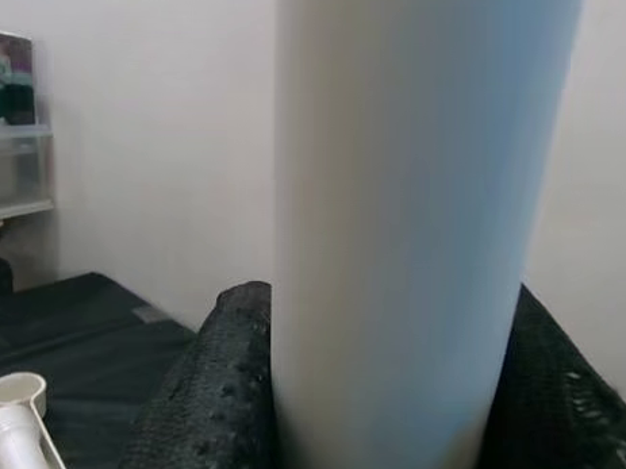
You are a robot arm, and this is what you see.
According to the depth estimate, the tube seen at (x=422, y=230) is 6 cm from the camera.
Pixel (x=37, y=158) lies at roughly 89 cm from the camera.
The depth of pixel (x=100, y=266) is 92 cm.
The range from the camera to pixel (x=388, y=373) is 6 cm.
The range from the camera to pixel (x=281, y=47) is 6 cm.
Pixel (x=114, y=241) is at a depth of 88 cm.
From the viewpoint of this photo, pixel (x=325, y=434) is 6 cm away.
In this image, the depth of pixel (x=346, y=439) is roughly 6 cm.
